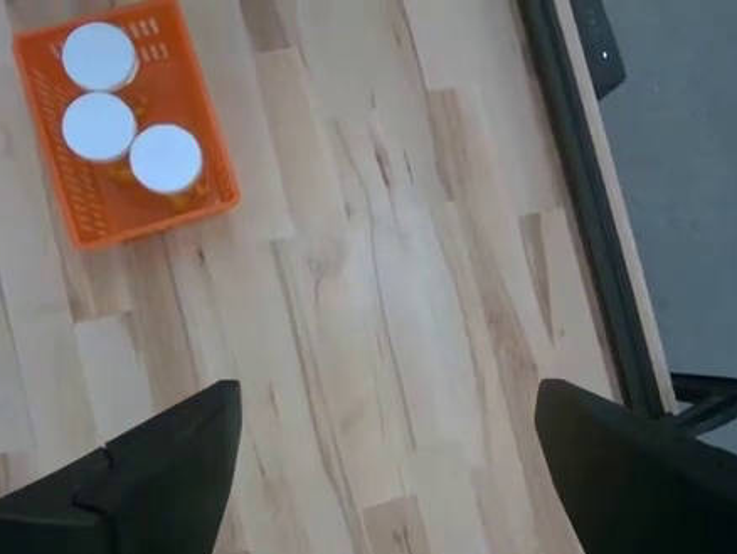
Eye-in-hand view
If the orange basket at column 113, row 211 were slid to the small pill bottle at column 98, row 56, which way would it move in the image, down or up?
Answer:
up
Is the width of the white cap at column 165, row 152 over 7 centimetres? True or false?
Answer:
false
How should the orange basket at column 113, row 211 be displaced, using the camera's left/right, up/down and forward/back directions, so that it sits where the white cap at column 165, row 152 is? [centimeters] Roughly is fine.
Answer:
right: 6 centimetres; up: 3 centimetres; back: 6 centimetres
